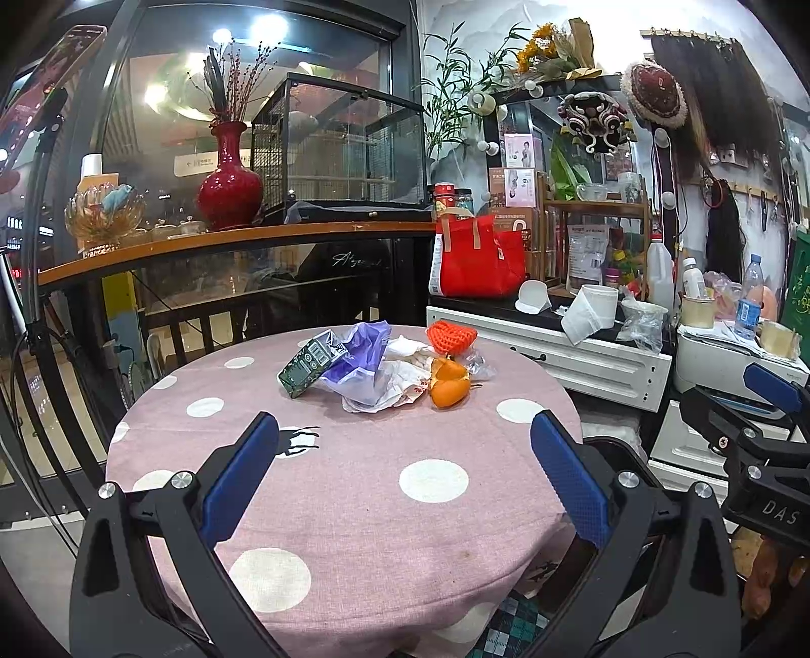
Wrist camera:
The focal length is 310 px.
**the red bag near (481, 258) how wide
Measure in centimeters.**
Approximately 30.9 cm.

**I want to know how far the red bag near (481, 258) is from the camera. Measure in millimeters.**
Approximately 919 mm.

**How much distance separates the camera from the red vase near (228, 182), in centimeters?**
Approximately 78.1 cm.

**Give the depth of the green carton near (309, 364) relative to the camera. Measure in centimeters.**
Approximately 43.2 cm.

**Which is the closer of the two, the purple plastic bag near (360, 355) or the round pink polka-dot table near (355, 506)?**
The round pink polka-dot table.

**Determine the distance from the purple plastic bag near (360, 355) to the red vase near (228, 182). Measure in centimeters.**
Approximately 77.6 cm.

